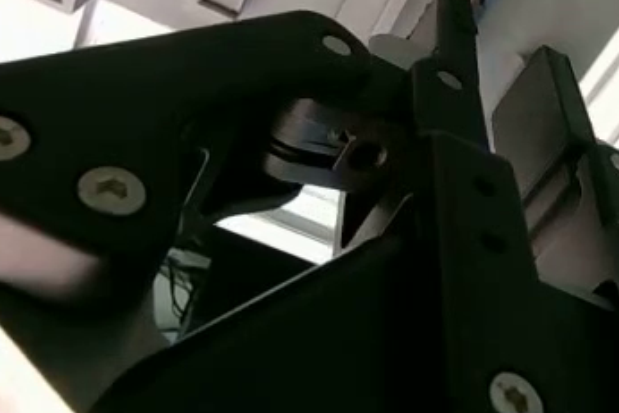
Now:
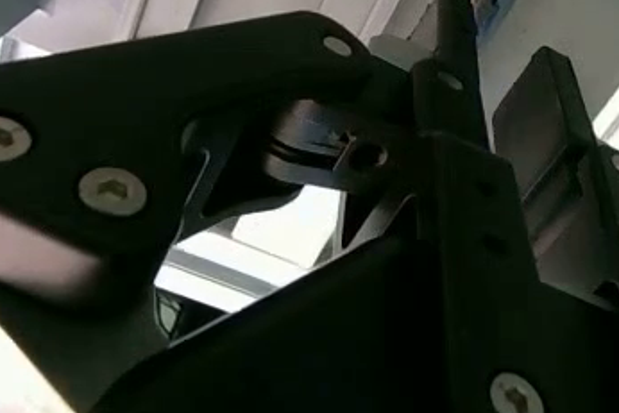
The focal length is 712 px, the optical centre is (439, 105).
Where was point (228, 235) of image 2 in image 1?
hidden
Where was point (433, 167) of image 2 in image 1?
on the gripper
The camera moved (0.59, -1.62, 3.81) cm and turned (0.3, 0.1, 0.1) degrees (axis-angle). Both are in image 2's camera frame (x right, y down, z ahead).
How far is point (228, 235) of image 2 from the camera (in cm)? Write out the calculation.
Match in image 1: hidden, so can't triangulate
Depth by eye ≈ 25.4 cm
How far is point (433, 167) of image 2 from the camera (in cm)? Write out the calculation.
Match in image 1: it moves with the camera, so can't triangulate
Depth by eye ≈ 9.3 cm
